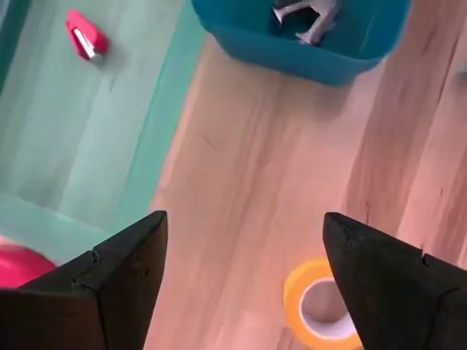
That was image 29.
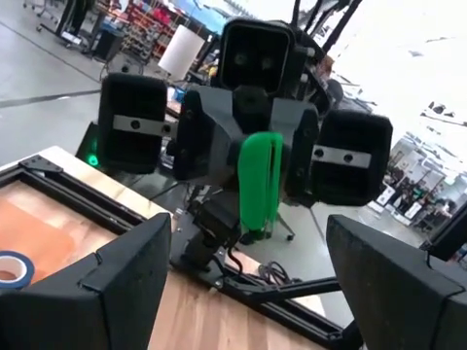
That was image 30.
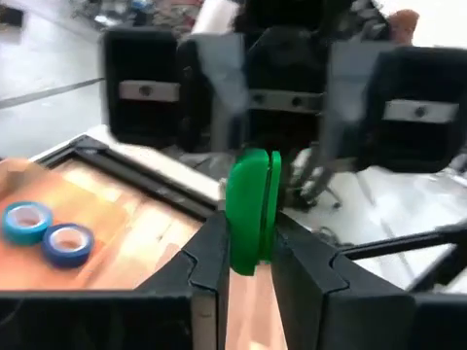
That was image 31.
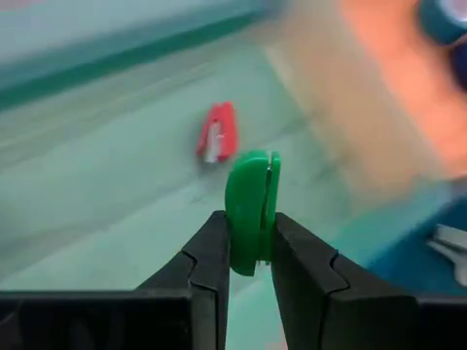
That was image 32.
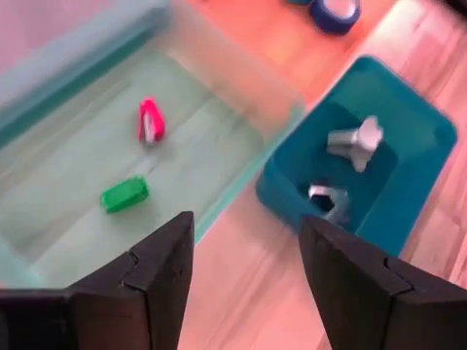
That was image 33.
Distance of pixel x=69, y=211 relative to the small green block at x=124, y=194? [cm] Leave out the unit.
5.1
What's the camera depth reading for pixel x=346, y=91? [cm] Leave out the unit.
36.5
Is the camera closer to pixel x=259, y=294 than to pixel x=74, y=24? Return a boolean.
true
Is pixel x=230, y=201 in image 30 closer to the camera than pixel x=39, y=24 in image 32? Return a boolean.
false
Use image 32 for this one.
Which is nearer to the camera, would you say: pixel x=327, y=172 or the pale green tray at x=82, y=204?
pale green tray at x=82, y=204
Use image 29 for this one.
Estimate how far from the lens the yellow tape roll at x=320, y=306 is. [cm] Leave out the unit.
24.0
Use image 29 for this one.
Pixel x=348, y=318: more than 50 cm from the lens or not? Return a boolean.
false
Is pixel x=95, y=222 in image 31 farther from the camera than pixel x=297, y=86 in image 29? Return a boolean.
true
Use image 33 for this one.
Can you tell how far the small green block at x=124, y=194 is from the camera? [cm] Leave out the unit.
25.2
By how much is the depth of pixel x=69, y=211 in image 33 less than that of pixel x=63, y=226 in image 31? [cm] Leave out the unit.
16.0
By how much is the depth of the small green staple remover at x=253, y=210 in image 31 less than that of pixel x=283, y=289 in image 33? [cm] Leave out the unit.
18.7
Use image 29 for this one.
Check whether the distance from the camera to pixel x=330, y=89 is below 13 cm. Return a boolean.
false
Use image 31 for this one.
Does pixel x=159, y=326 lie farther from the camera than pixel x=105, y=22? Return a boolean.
false
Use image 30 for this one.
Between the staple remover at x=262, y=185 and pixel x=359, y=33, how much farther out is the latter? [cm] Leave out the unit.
468.6
